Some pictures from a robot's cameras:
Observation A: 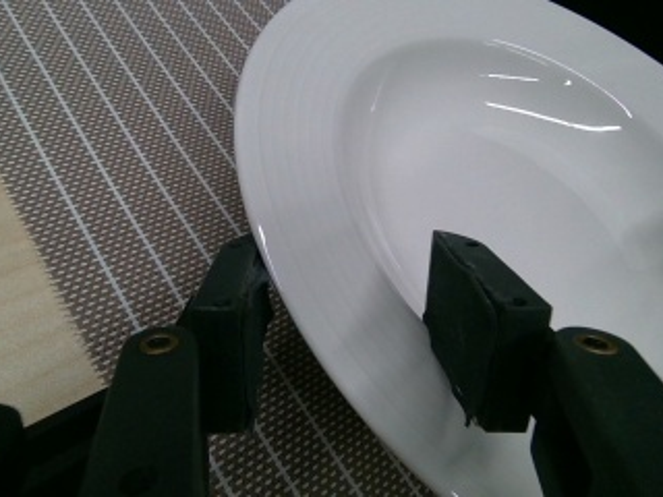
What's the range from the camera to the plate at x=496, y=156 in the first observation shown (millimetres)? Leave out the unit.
184
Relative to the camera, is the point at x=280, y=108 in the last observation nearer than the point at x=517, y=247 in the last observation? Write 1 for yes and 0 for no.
1
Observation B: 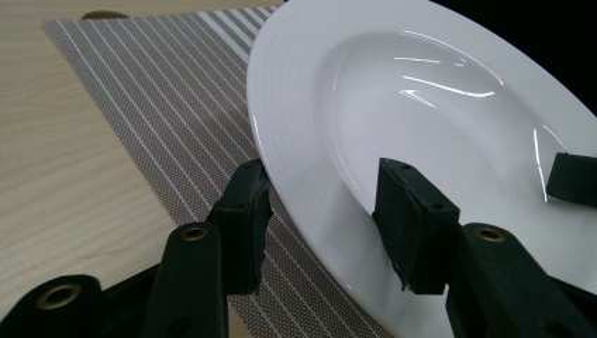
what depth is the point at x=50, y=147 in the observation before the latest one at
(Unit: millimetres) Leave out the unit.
132
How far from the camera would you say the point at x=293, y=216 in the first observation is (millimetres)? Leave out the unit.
94
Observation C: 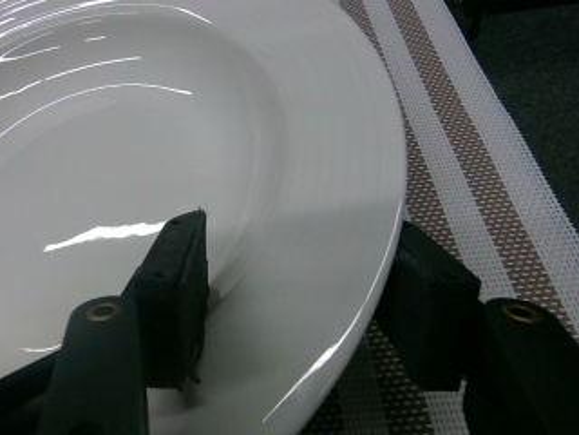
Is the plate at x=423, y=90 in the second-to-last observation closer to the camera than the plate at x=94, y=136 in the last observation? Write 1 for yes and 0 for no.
0
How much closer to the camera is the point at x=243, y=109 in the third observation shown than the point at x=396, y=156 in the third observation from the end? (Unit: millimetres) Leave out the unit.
34
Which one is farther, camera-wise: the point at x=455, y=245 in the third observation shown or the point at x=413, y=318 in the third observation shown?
point at x=455, y=245 in the third observation shown
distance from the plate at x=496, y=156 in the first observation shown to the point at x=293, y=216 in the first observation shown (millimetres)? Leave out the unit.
121
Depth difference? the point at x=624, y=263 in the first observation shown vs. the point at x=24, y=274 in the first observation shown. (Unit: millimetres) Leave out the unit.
65
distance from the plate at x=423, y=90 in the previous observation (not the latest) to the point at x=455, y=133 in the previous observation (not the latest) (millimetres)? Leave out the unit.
33
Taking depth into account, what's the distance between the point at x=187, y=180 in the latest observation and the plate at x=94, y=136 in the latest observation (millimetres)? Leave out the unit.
55
